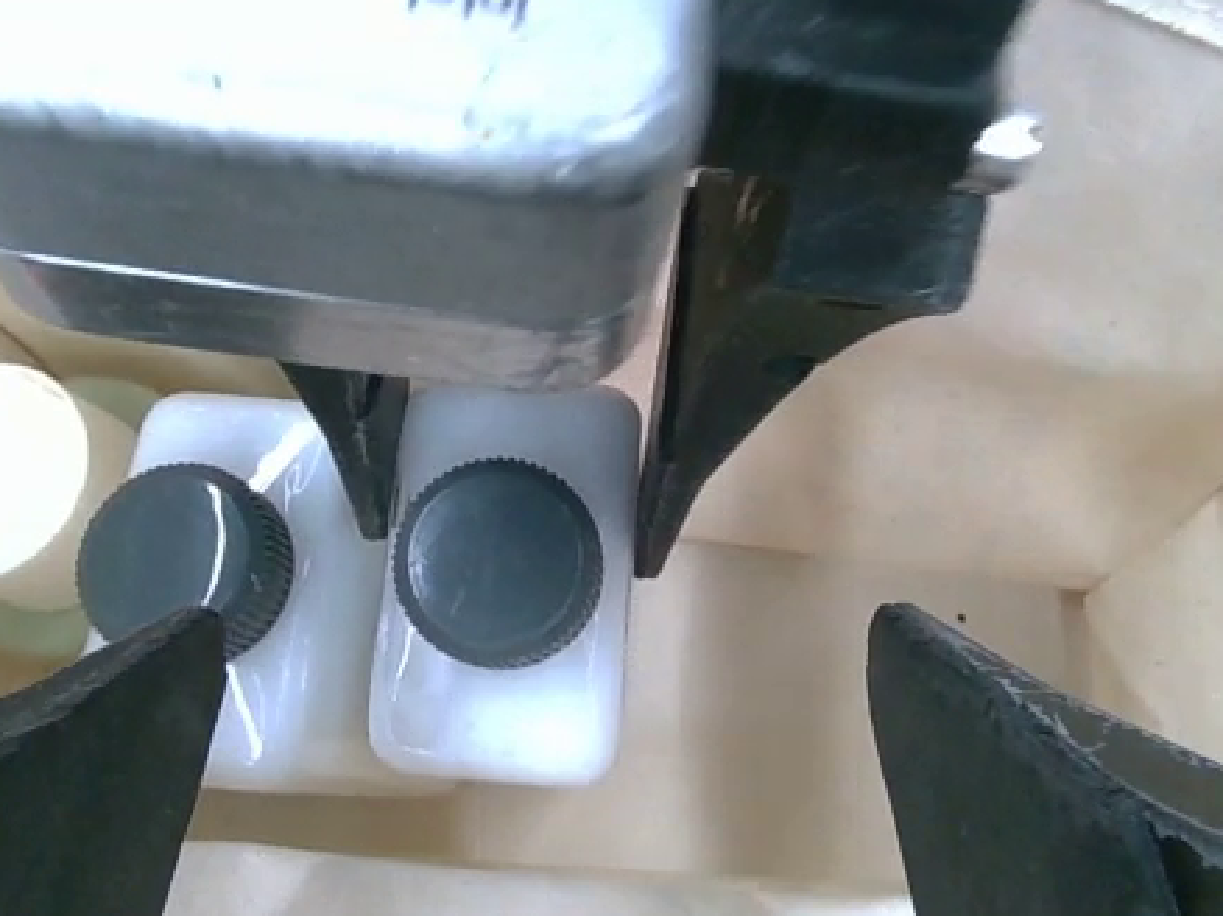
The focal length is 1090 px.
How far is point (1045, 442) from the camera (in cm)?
26.9
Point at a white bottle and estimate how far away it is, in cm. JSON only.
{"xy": [498, 668], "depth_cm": 18.1}
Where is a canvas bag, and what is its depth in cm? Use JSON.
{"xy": [1176, 459], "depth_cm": 25.5}
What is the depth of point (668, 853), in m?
0.334
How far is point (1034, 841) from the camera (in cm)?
9.4
